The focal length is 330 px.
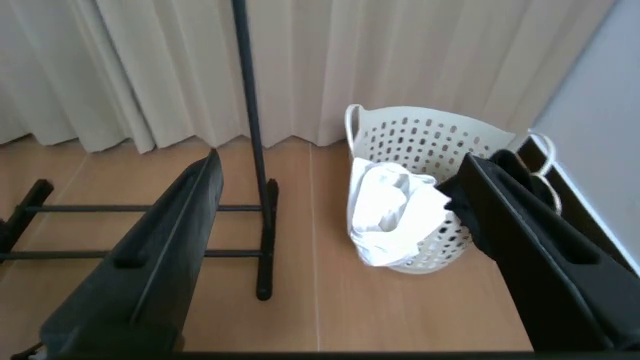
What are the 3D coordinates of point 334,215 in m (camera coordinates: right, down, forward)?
(0.048, 0.108, 1.044)

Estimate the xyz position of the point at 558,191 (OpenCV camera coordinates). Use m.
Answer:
(0.800, 0.033, 1.085)

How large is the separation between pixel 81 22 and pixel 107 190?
1.654ft

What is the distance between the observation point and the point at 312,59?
1000mm

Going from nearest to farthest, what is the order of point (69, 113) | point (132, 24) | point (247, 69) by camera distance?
point (247, 69) → point (132, 24) → point (69, 113)

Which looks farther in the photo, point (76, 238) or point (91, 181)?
point (91, 181)

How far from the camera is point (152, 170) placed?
1.139m

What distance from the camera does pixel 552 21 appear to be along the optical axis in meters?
0.937

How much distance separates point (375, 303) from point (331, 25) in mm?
761

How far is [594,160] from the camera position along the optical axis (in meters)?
0.967

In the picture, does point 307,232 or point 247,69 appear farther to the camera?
point 307,232

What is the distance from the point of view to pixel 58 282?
33.51 inches

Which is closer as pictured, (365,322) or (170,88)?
(365,322)

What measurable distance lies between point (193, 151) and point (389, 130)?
0.724 meters

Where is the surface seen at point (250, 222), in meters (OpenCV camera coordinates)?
(-0.213, 0.126, 1.011)

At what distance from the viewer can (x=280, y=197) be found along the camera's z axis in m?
1.083

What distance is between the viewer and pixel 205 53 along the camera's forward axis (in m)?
0.969

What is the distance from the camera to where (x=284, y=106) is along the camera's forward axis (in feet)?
3.741

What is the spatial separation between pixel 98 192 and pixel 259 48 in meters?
0.705

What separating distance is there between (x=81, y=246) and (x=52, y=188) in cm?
28.7

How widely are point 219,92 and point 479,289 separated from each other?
98.4 cm

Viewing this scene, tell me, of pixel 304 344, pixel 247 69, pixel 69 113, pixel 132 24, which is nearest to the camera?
pixel 247 69

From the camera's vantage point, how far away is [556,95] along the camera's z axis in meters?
1.100
